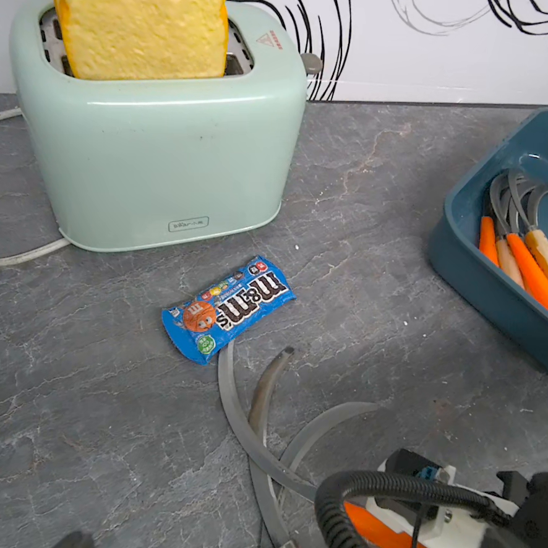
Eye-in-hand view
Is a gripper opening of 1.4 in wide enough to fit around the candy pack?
nope
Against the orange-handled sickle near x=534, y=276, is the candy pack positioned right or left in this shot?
left
